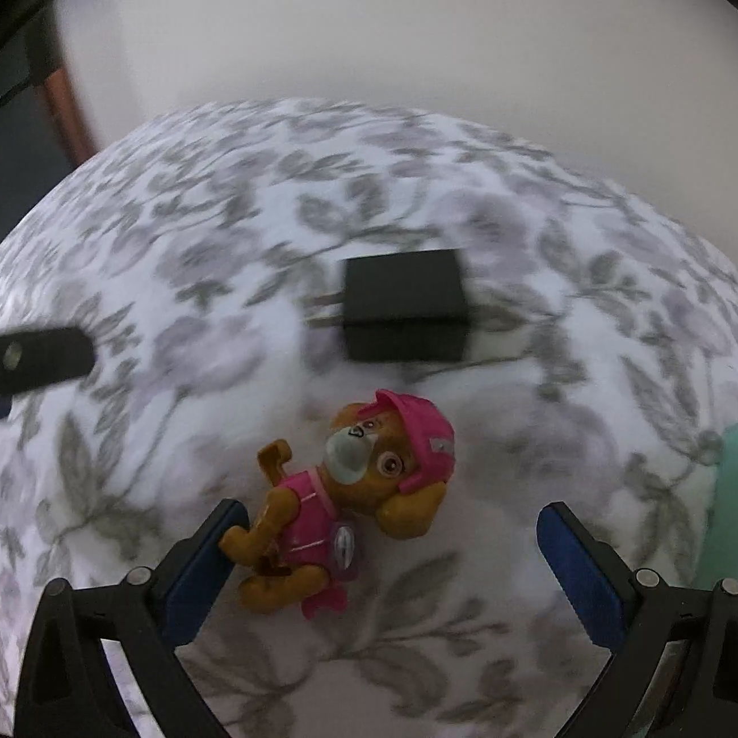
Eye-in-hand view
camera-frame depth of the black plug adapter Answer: 12.4cm.
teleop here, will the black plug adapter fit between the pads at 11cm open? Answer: Yes.
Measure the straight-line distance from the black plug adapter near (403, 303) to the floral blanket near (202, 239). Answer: 15.5cm.
